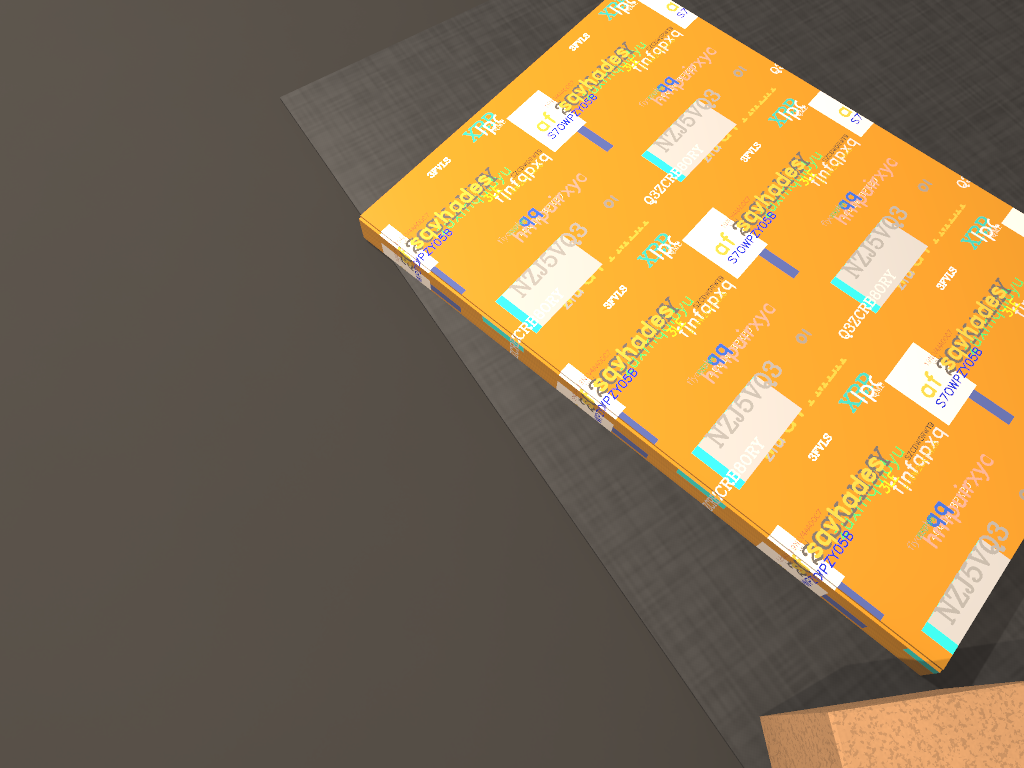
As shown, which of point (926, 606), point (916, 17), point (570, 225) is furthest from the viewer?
point (916, 17)

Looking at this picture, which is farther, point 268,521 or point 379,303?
point 379,303

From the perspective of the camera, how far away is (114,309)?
0.290 metres

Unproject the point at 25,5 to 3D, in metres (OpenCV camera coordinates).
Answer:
(-0.208, -0.162, 0.347)

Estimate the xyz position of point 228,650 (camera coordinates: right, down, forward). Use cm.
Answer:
(-8.6, 8.0, 24.5)

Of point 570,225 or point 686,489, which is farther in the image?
point 570,225

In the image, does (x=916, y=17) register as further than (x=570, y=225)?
Yes

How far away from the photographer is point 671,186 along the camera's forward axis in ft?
0.974

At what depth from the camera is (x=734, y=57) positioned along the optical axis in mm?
322

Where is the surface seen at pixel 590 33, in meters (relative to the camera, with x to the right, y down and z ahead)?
(0.032, -0.141, 0.326)

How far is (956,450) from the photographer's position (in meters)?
0.258

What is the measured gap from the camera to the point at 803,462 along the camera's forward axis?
256 mm

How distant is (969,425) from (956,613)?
0.061m

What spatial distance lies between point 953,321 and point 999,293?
0.85 inches

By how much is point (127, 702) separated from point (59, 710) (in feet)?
0.064

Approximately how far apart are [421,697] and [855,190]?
9.12 inches

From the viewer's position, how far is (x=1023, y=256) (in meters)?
0.287

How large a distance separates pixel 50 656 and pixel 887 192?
0.320 m

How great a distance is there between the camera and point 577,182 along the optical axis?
29.7 cm

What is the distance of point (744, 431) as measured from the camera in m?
0.260

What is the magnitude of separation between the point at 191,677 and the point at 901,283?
0.265 m

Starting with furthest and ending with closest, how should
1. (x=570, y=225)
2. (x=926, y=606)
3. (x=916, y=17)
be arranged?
(x=916, y=17) > (x=570, y=225) > (x=926, y=606)

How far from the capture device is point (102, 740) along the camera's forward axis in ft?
0.768
